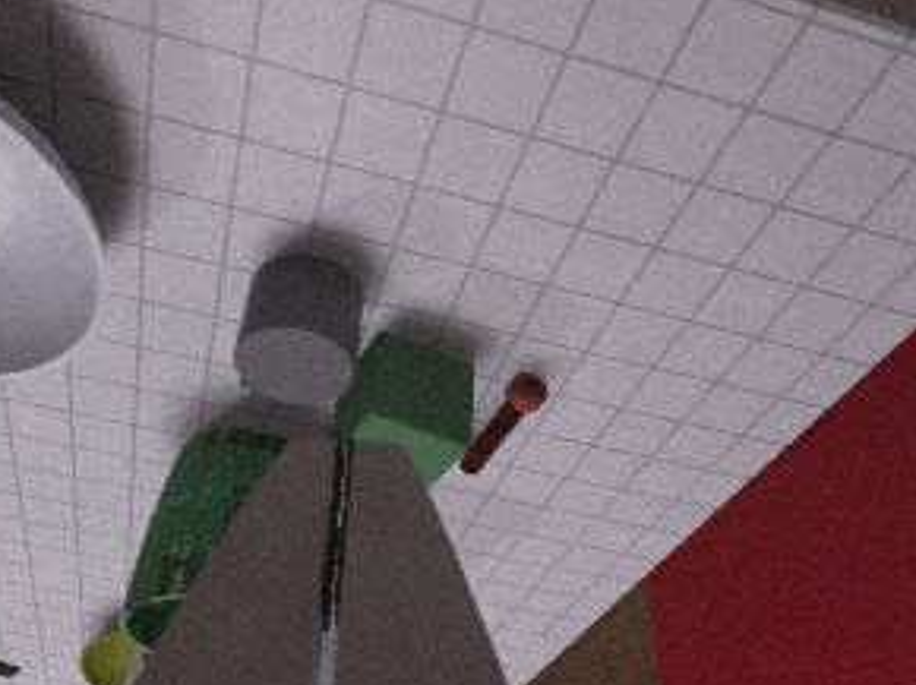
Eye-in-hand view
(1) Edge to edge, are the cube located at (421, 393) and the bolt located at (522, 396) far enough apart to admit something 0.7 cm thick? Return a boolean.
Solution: True
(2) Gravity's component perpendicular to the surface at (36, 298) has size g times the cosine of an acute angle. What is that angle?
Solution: 46 deg.
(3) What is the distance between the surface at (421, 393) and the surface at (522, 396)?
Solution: 4.2 cm.
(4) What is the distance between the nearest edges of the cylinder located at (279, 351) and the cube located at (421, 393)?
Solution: 1.0 cm.
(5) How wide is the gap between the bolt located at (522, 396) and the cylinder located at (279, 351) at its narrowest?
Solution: 6.5 cm.
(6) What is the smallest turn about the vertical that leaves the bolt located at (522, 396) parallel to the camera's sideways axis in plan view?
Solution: 68 deg.
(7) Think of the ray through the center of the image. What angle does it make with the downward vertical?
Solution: 48 deg.
